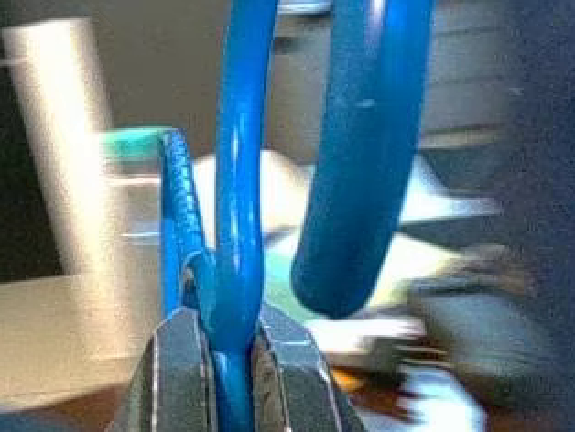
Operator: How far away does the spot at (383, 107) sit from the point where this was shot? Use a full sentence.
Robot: The camera is separated from the spot at (383, 107) by 6.5cm.
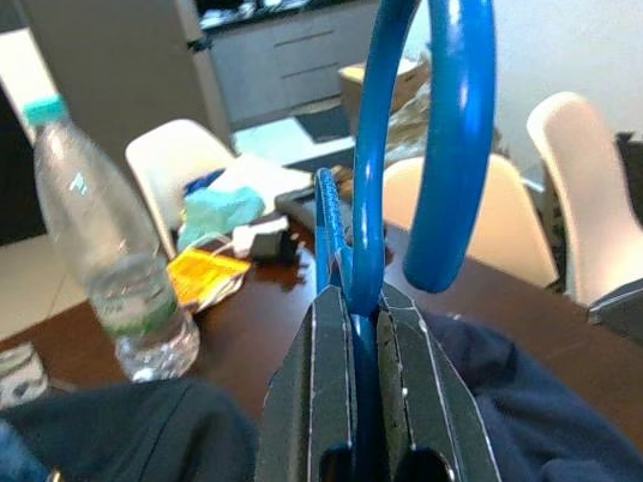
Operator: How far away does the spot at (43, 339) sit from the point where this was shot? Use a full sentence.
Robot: The camera is separated from the spot at (43, 339) by 54.9cm.
